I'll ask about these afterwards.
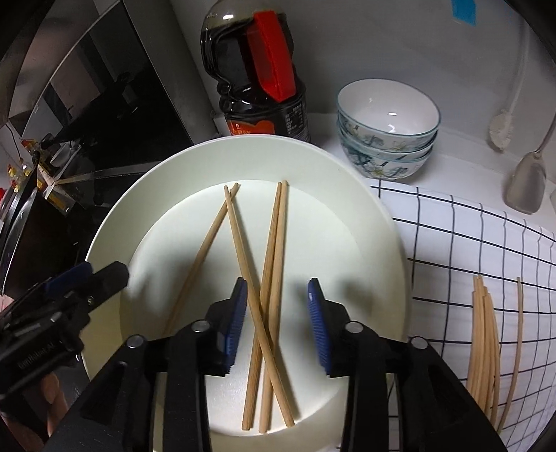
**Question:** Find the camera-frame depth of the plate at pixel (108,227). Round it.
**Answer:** 0.19 metres.

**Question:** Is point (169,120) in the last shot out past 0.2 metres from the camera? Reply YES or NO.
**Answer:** YES.

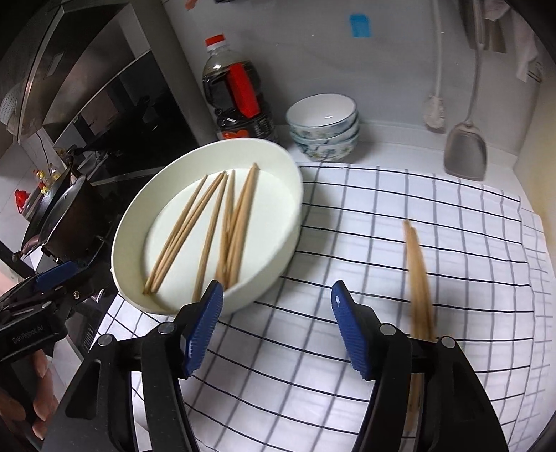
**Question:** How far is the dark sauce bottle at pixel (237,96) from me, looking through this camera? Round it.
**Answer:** 0.30 metres.

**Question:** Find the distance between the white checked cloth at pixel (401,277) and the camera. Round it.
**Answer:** 0.22 metres.

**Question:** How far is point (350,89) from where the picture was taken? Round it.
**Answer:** 0.32 metres.

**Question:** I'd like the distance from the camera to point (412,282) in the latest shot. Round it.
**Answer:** 0.21 metres.

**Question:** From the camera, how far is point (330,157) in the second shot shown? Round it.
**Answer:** 0.33 metres.

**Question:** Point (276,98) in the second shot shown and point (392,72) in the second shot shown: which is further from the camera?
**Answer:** Point (276,98) in the second shot shown.

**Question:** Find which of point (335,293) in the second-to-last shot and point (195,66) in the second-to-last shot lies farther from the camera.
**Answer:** Point (195,66) in the second-to-last shot.

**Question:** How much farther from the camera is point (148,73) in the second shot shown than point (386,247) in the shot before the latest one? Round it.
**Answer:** 0.15 metres.

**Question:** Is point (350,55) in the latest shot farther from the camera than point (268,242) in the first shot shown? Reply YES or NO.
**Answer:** YES.

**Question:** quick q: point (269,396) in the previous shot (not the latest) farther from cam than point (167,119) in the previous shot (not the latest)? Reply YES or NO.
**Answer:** NO.

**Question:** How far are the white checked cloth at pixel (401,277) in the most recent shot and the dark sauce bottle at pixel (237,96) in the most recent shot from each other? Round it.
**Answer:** 0.35 metres.

